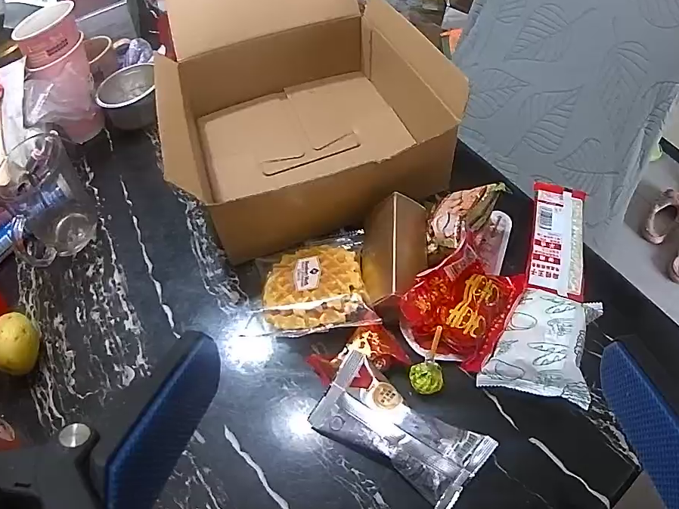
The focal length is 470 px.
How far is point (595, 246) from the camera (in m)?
0.731
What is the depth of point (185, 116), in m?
0.409
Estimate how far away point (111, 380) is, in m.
0.325
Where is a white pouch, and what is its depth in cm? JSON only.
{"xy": [539, 348], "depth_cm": 32.8}
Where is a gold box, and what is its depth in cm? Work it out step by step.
Pixel: (396, 253)
Endpoints: (361, 256), (426, 256)
Span in the image = 426 − 361 = 65 px
Physical span ≈ 5.5 cm
Depth = focal length × physical span / span in the image = 470 × 5.5 / 65 = 39.8 cm
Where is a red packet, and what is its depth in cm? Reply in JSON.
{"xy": [456, 306], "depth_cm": 35.3}
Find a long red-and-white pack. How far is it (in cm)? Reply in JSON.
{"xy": [556, 242], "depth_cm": 43.5}
